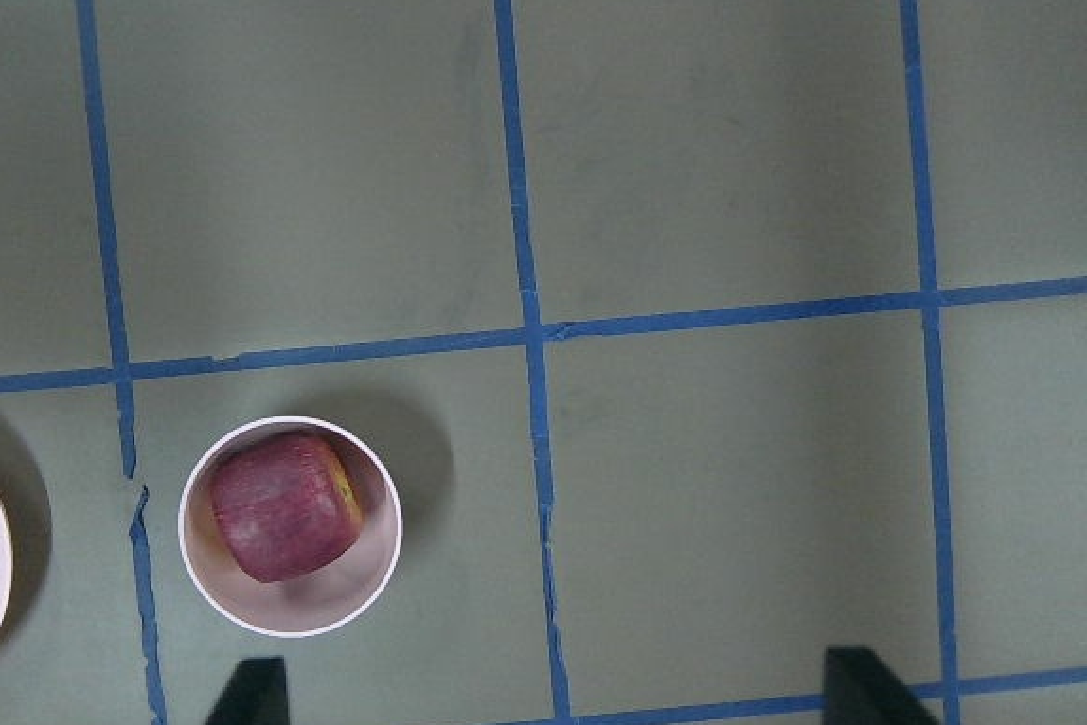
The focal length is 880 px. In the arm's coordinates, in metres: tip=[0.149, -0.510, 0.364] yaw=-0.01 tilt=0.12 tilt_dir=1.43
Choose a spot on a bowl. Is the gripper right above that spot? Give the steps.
Bowl: at (319, 601)
Where the gripper would land: (502, 462)
Offset right in the image ≈ -0.106 m
Offset up in the image ≈ -0.073 m
Image right, in the arm's axes = (cos(yaw), sin(yaw)) = (cos(-0.01), sin(-0.01)) = (1.000, -0.010)
Image up, in the arm's axes = (-sin(yaw), cos(yaw)) = (0.010, 1.000)
Move = offset right · image right + offset up · image up = -0.106 · (1.000, -0.010) + (-0.073) · (0.010, 1.000) = (-0.107, -0.072) m
New position = tip + move = (0.149, -0.510) + (-0.107, -0.072) = (0.042, -0.582) m
Length of the move = √((-0.107)² + (-0.072)²) = 0.129 m
Lined up (within 0.02 m)? 0.129 ≥ 0.02, so no
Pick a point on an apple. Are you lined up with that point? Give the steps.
Apple: at (285, 506)
Where the gripper would land: (502, 462)
Offset right in the image ≈ -0.118 m
Offset up in the image ≈ -0.015 m
Image right, in the arm's axes = (cos(yaw), sin(yaw)) = (cos(-0.01), sin(-0.01)) = (1.000, -0.010)
Image up, in the arm's axes = (-sin(yaw), cos(yaw)) = (0.010, 1.000)
Move = offset right · image right + offset up · image up = -0.118 · (1.000, -0.010) + (-0.015) · (0.010, 1.000) = (-0.118, -0.014) m
New position = tip + move = (0.149, -0.510) + (-0.118, -0.014) = (0.031, -0.524) m
Length of the move = √((-0.118)² + (-0.014)²) = 0.119 m
Lined up (within 0.02 m)? 0.119 ≥ 0.02, so no
